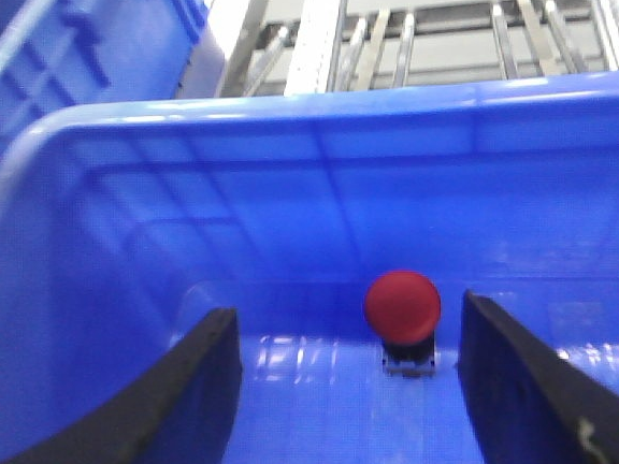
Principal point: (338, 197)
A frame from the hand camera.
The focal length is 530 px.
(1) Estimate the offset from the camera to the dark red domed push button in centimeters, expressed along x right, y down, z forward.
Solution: (3.2, 5.1, 26.2)
